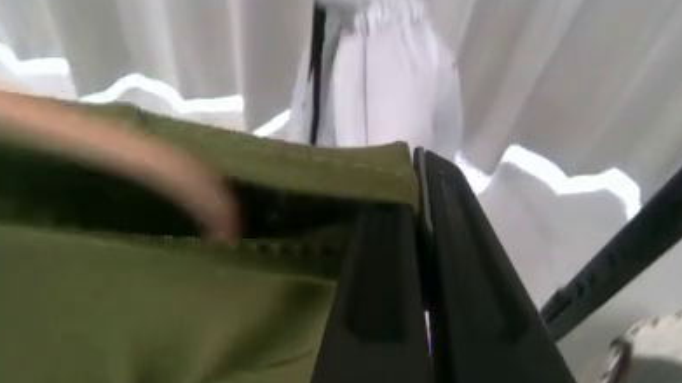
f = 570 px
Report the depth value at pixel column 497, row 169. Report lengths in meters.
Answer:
1.42 m
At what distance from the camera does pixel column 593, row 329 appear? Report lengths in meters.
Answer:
1.20 m
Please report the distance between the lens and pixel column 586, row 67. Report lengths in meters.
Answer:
1.11 m
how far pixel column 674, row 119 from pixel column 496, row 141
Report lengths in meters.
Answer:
0.39 m
